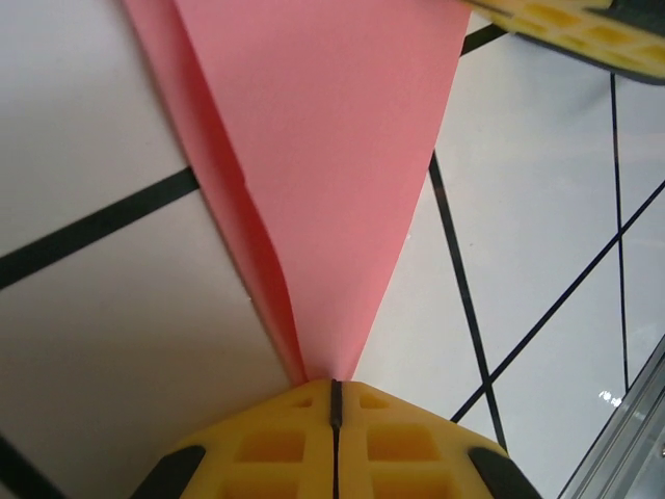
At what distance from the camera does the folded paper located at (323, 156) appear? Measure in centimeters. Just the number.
8.3

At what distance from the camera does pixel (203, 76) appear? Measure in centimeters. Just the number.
6.6

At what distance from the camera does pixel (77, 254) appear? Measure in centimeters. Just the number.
6.1

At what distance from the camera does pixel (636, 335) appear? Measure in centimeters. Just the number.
21.2

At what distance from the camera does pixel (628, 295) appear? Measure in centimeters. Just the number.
19.5

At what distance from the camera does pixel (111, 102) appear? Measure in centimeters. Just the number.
6.0

